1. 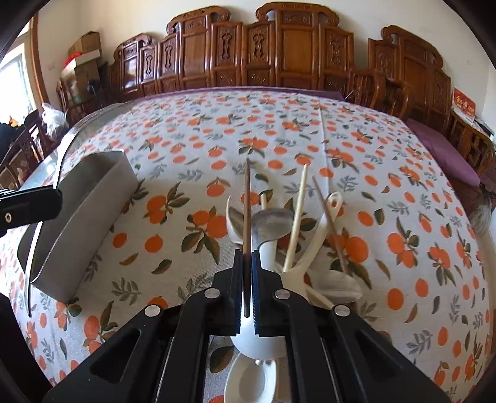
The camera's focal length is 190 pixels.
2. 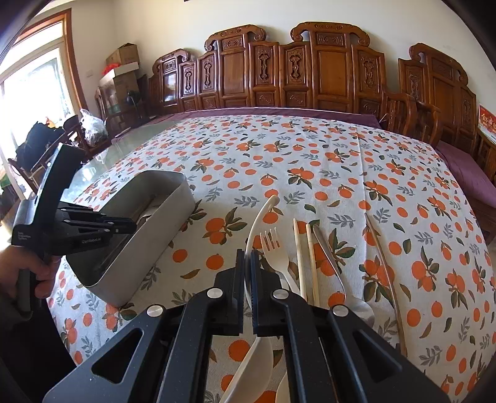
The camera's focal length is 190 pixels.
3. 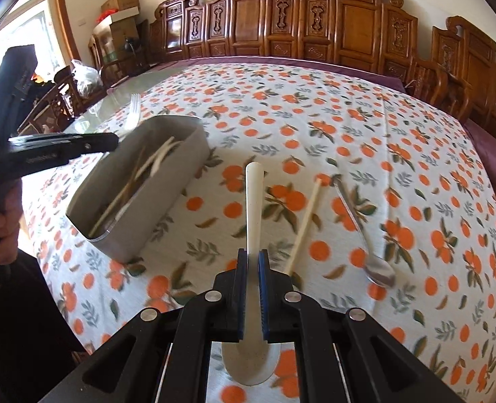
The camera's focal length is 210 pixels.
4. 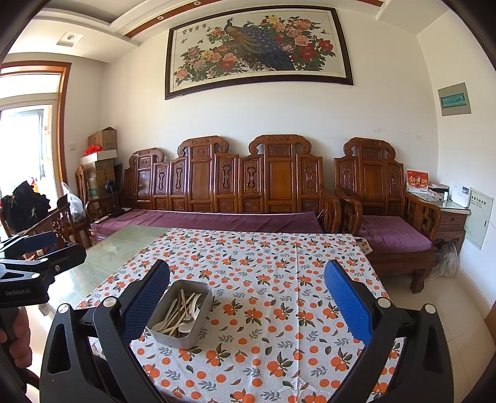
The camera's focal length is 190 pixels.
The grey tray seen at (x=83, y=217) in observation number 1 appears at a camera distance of 14.5 cm.
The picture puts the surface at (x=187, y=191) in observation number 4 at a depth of 173.6 cm.
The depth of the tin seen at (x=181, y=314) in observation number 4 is 44.2 cm.
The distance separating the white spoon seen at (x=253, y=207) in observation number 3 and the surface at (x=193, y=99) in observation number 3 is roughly 41.3 cm.
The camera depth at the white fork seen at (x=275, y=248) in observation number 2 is 21.6 cm.
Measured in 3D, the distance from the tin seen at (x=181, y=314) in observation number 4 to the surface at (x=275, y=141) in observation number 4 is 142.6 cm.
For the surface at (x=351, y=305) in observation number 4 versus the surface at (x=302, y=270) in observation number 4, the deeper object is the surface at (x=302, y=270) in observation number 4.
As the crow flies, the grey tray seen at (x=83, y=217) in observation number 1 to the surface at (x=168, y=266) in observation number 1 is 11.1 cm.
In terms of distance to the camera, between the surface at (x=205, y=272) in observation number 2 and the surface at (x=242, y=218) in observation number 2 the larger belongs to the surface at (x=242, y=218) in observation number 2.
